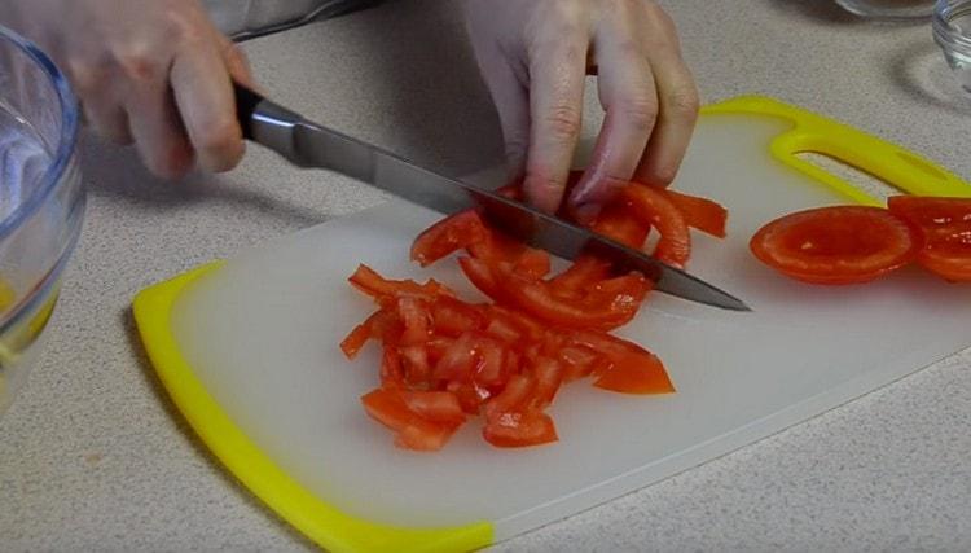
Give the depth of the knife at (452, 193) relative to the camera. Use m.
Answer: 0.780 m
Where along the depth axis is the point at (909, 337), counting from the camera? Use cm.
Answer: 74.6 cm
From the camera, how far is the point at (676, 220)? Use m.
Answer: 0.778 m
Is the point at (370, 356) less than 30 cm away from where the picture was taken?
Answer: No
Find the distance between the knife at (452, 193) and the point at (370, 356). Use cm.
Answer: 7.9 cm
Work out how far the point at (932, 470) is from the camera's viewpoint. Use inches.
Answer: 27.5 in
